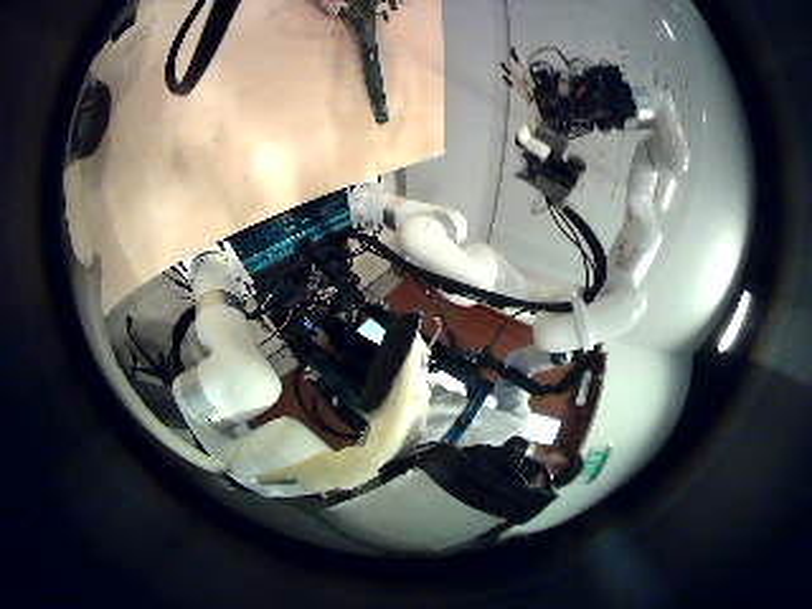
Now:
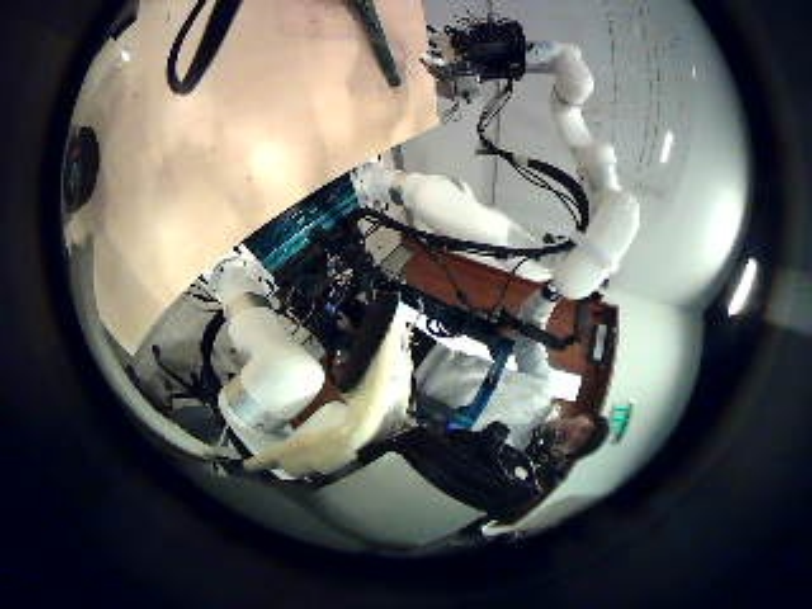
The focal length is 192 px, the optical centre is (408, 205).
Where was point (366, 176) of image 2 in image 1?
[363, 195]
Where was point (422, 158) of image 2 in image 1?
[423, 185]
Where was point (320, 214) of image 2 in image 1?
[311, 225]
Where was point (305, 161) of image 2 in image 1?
[303, 170]
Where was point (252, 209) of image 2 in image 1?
[246, 208]
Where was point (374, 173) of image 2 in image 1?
[371, 194]
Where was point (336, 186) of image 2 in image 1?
[331, 200]
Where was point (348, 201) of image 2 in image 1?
[341, 218]
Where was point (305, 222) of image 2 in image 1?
[294, 230]
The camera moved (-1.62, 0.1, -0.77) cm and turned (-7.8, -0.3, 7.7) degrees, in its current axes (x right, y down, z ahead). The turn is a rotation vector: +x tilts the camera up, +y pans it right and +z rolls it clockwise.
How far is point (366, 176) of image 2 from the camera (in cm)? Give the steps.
Match in image 1: (363, 195)
Lens distortion: small
With the camera's turn undone = (363, 195) rotated by (7.8, 0.3, -7.7) degrees = (361, 175)
Parallax in x = 361 - 366 = -5 px, too small to triangulate
Depth: about 55.2 cm
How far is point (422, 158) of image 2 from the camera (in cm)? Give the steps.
Match in image 1: (423, 185)
Lens distortion: small
With the camera's turn undone = (423, 185) rotated by (7.8, 0.3, -7.7) degrees = (420, 156)
Parallax in x = 420 - 422 = -2 px, too small to triangulate
Depth: about 146.7 cm
